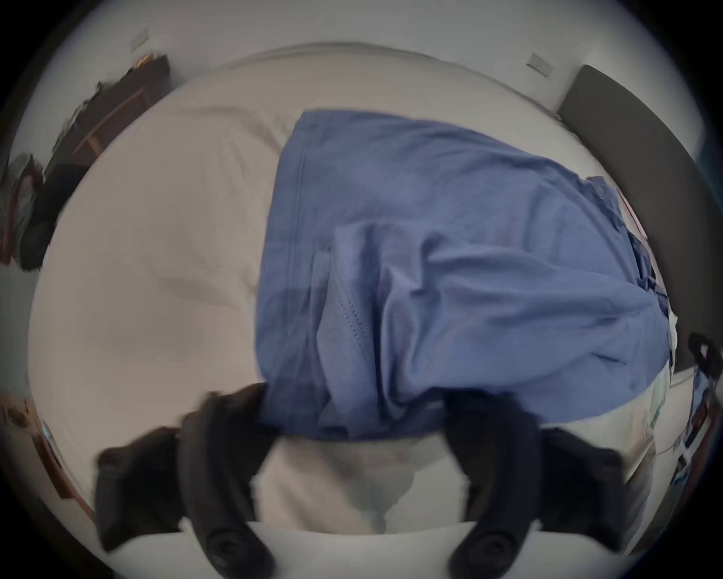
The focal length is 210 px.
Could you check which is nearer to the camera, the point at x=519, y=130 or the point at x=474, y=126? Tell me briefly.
That's the point at x=474, y=126.
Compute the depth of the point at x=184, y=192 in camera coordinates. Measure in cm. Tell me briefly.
Close to 14.2 centimetres.
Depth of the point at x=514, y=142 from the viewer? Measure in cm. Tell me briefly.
19.6 centimetres, roughly.
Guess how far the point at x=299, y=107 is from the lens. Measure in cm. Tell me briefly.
Looks like 17.1 centimetres.
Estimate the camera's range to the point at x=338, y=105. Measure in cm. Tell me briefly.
17.8 centimetres.
